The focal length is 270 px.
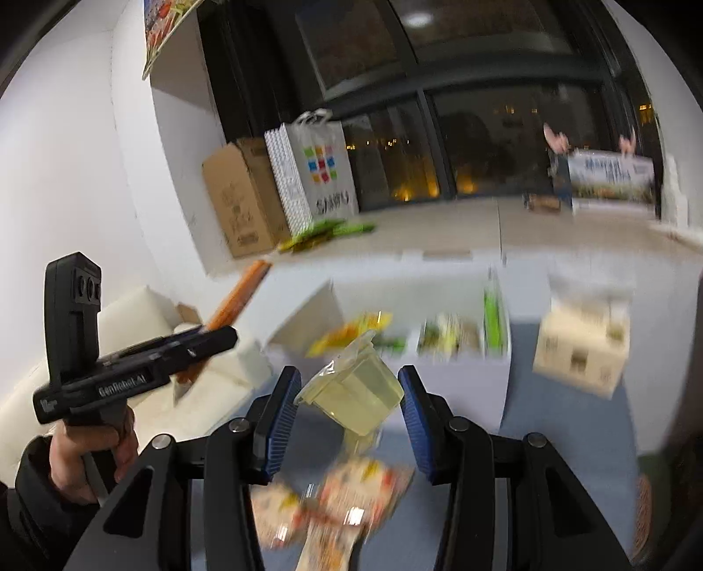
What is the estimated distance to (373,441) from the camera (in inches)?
11.37

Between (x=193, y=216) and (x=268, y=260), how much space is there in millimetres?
371

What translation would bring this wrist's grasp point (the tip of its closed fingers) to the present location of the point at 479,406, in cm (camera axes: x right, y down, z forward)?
(13.2, 6.6, 10.4)

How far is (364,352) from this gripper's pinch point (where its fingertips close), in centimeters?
2.8

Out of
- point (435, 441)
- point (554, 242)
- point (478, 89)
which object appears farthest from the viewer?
point (478, 89)

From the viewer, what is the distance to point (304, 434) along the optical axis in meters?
0.325

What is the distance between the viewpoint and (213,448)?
2.45 inches

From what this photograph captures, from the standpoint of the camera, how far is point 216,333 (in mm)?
166

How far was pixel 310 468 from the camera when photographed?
0.899 feet

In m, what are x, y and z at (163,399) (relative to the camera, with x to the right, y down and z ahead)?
(-0.756, 0.397, 0.879)

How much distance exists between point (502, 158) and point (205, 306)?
48.65 inches

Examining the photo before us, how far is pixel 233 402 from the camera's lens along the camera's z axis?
81.2 cm

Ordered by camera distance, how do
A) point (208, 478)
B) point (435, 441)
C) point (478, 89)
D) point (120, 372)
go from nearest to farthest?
point (208, 478), point (435, 441), point (120, 372), point (478, 89)

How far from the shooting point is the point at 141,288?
1004mm

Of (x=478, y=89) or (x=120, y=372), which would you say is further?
(x=478, y=89)

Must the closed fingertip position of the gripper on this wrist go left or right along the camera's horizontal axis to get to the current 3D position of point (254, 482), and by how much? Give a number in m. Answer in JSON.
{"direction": "left", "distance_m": 0.028}

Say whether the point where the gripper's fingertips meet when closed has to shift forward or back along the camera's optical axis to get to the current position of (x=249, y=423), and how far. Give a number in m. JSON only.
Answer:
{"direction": "back", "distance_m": 0.052}

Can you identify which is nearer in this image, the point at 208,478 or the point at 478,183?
the point at 208,478

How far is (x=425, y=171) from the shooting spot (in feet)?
2.829

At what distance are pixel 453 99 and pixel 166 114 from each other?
1.006 m

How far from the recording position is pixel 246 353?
857 millimetres

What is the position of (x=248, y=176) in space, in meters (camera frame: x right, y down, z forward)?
(-0.300, -0.390, 0.727)

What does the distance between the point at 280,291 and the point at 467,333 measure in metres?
0.499

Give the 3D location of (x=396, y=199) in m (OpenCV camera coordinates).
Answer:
(0.193, -0.403, 0.981)

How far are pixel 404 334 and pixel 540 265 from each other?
0.262m

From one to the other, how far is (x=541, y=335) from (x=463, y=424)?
28.3cm
